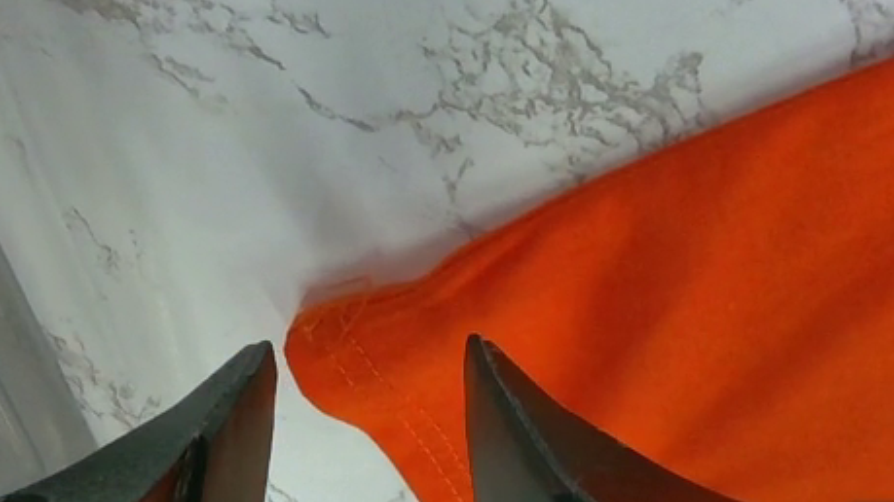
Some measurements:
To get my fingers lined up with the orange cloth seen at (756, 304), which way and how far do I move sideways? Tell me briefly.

Maybe 7.9 cm to the right.

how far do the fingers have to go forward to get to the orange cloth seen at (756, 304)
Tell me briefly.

Still 1.0 cm.

